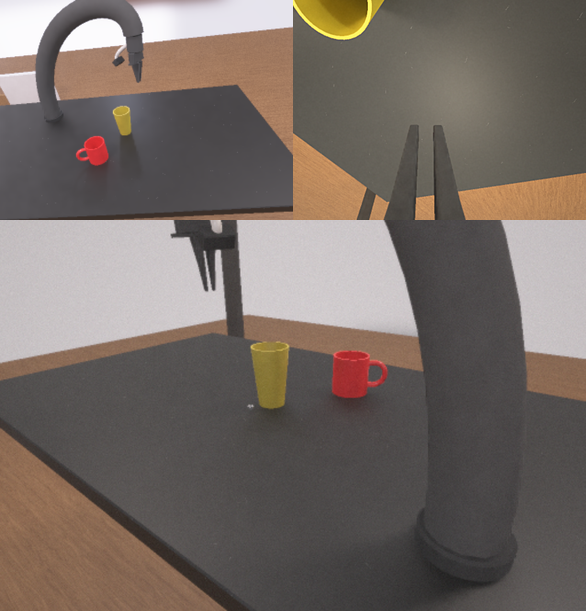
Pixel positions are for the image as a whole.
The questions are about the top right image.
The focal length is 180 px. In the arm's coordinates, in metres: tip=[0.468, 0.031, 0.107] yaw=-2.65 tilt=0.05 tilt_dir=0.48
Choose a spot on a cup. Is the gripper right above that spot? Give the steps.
Cup: at (337, 7)
Spot straight below the gripper: (434, 25)
Gap right in the image ≈ -0.105 m
Gap up in the image ≈ 0.033 m
Image right, in the arm's axes = (cos(yaw), sin(yaw)) = (cos(-2.65), sin(-2.65)) = (-0.882, -0.472)
Image up, in the arm's axes = (-sin(yaw), cos(yaw)) = (0.472, -0.882)
Move = gap right × image right + gap up × image up = -0.105 × (-0.882, -0.472) + 0.033 × (0.472, -0.882) = (0.108, 0.020) m
New position = tip + move = (0.468, 0.031) + (0.108, 0.020) = (0.576, 0.051) m
Length of the move = √(0.108² + 0.020²) = 0.110 m
Lined up (within 0.02 m)? 0.110 ≥ 0.02, so no
